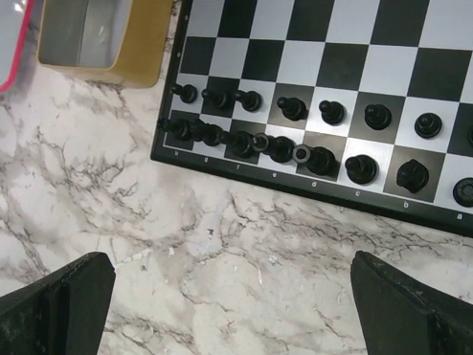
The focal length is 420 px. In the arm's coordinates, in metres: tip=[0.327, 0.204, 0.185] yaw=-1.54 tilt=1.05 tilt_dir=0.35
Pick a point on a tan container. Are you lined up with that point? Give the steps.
Tan container: pixel (105, 11)
Spot straight below the gripper: (354, 251)
Offset right in the picture: about -0.243 m
Offset up in the picture: about 0.247 m
Picture right, in the arm's axes = (cos(yaw), sin(yaw)) = (cos(-1.54), sin(-1.54)) = (0.031, -1.000)
Picture up, in the arm's axes = (-sin(yaw), cos(yaw)) = (1.000, 0.031)
Move = offset right * picture right + offset up * picture up = -0.243 * (0.031, -1.000) + 0.247 * (1.000, 0.031) = (0.239, 0.251) m
Target = tip + move = (0.327, 0.204) + (0.239, 0.251) = (0.566, 0.455) m
Length of the move = sqrt(0.239^2 + 0.251^2) = 0.347 m
Lined up (within 0.02 m)? 0.347 >= 0.02, so no
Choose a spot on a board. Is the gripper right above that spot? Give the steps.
Board: pixel (418, 44)
Spot straight below the gripper: (354, 251)
Offset right in the picture: about 0.052 m
Offset up in the picture: about 0.131 m
Picture right, in the arm's axes = (cos(yaw), sin(yaw)) = (cos(-1.54), sin(-1.54)) = (0.031, -1.000)
Picture up, in the arm's axes = (-sin(yaw), cos(yaw)) = (1.000, 0.031)
Move = offset right * picture right + offset up * picture up = 0.052 * (0.031, -1.000) + 0.131 * (1.000, 0.031) = (0.133, -0.048) m
Target = tip + move = (0.327, 0.204) + (0.133, -0.048) = (0.460, 0.156) m
Length of the move = sqrt(0.133^2 + (-0.048)^2) = 0.141 m
Lined up (within 0.02 m)? 0.141 >= 0.02, so no
